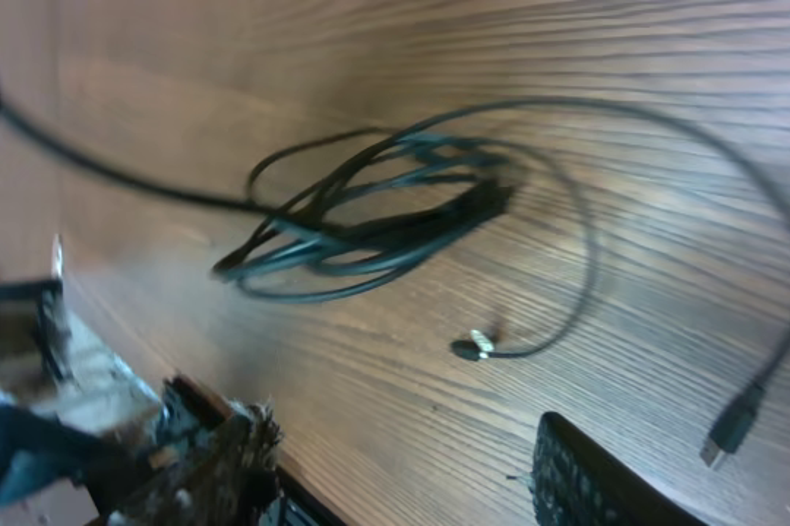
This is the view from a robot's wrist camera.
Input: left/right distance from the fingertips to the small plug located at (471, 349)
No need to be exact. Tell me briefly.
Output: About 4 centimeters to the right, I think.
Input: remaining fingertip advance to the small plug located at (471, 349)? No need to be exact. Tell me briefly.
Output: About 21 centimeters.
